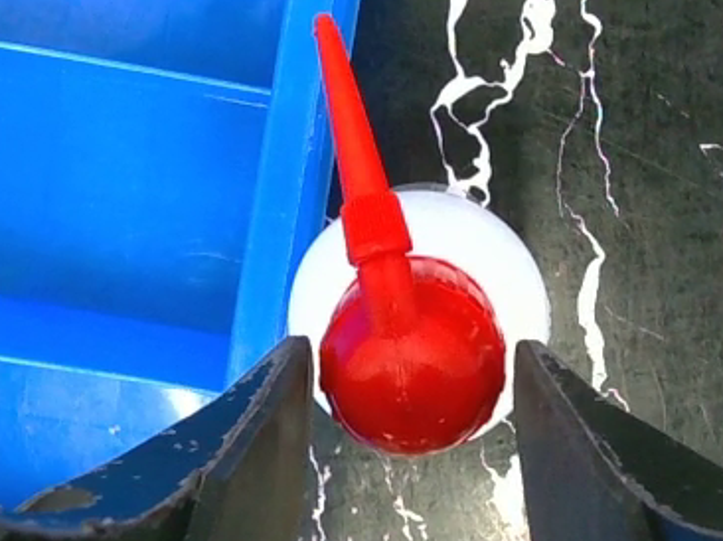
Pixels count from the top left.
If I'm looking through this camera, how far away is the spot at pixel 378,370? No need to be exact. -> Approximately 5in
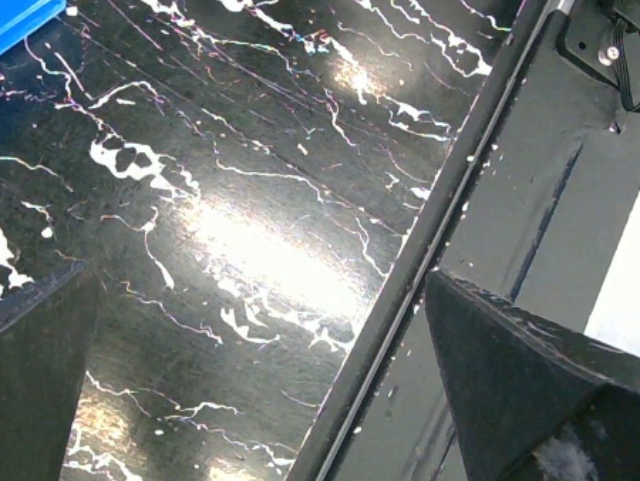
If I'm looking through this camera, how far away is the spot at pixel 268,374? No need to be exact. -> Approximately 14in
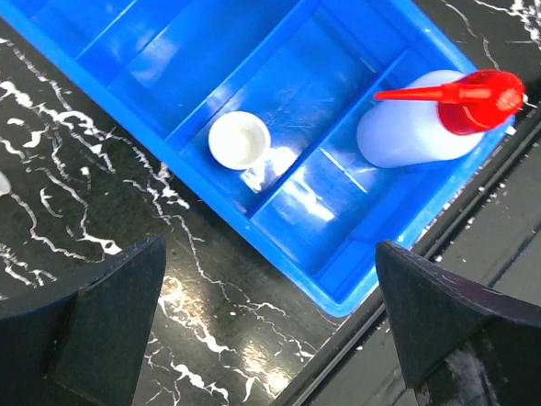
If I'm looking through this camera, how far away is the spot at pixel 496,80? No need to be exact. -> Approximately 7in
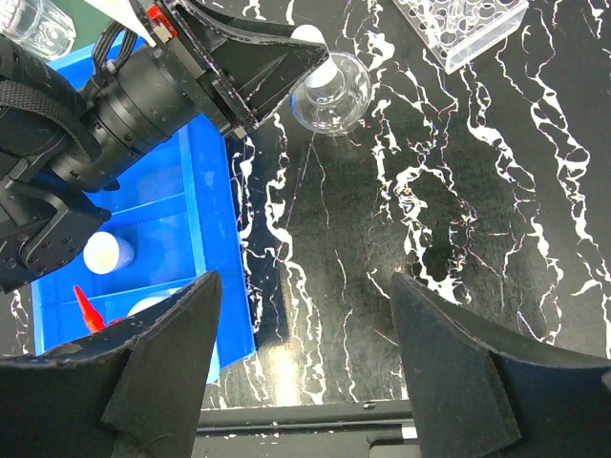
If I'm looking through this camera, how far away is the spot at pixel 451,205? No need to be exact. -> Approximately 14in
